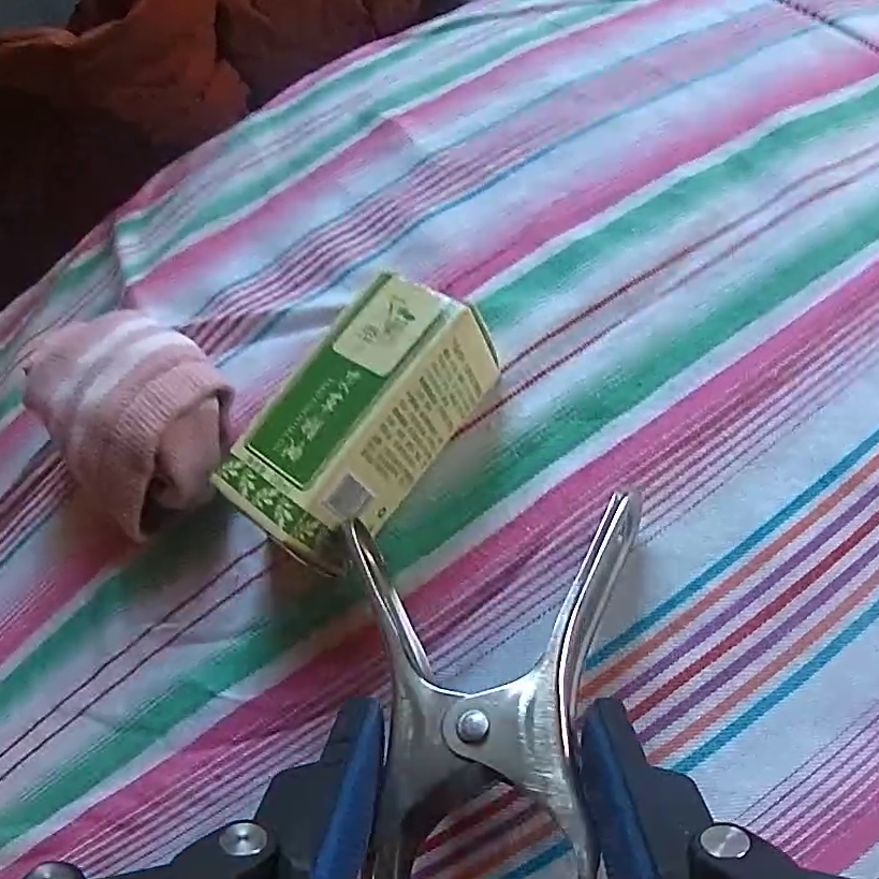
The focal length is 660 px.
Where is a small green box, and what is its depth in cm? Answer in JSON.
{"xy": [361, 420], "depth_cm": 15.4}
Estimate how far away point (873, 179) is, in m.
0.17
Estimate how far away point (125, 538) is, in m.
0.20
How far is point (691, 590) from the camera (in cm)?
14.8
